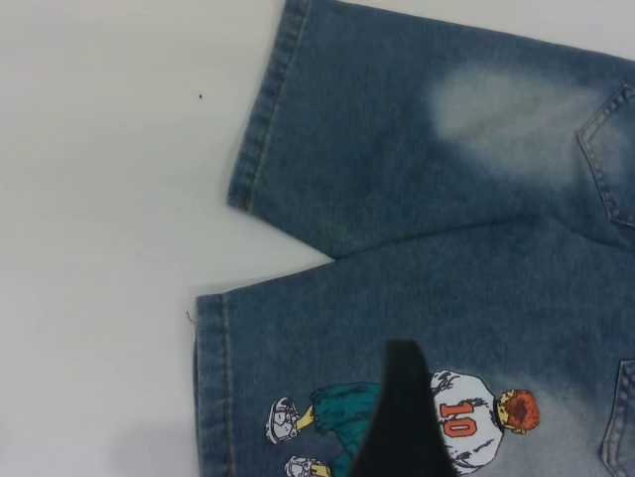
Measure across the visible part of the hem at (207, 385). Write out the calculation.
Actual size ≈ 1.9 cm
Endpoints: (195, 386), (230, 385)
Size in pixels = √((230 - 195)² + (386 - 385)²) = 35 px
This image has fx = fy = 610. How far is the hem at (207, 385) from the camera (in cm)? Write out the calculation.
Distance = focal length × actual size / size in pixels = 610 × 1.9 / 35 = 33.1 cm
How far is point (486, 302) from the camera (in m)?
0.371
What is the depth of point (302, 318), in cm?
35.1
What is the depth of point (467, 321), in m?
0.365
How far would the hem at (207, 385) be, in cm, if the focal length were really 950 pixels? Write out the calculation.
Distance = focal length × actual size / size in pixels = 950 × 1.9 / 35 = 51.6 cm
